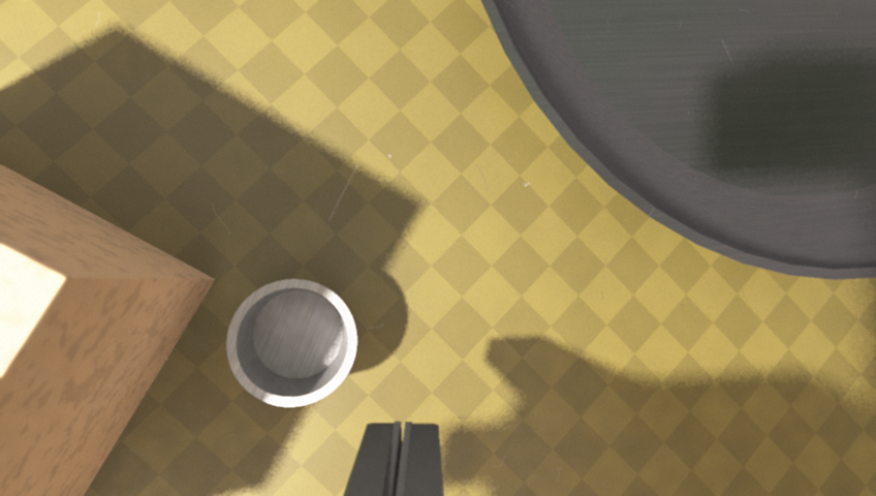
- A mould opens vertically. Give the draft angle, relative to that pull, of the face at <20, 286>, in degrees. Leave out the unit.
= 90
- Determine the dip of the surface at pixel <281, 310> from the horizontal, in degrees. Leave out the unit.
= 0
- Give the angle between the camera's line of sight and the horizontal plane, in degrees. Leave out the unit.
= 79
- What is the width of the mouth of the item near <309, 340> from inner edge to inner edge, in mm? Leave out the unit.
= 28
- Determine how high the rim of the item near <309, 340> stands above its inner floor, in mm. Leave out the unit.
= 23
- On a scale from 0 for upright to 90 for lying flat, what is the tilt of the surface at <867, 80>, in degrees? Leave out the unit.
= 90
